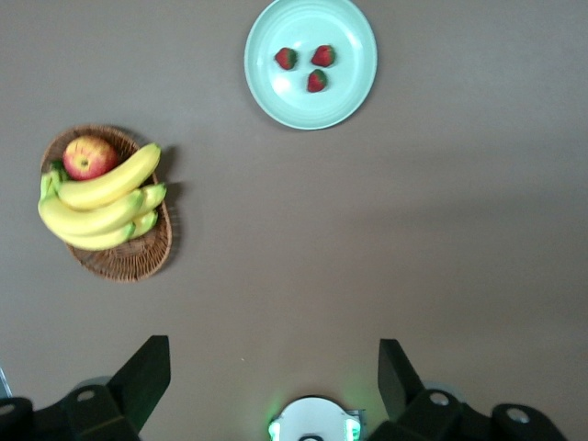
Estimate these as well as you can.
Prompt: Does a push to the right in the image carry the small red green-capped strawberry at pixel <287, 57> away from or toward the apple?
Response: Away from.

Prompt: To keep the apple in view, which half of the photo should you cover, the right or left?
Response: Right.

